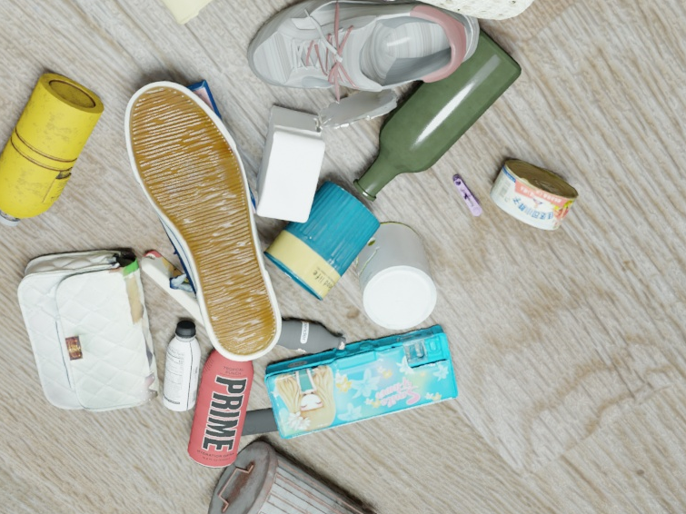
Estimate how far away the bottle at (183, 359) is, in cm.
101.2
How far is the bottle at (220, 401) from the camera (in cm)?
101.5
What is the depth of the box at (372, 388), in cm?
102.5
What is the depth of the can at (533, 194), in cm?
90.6
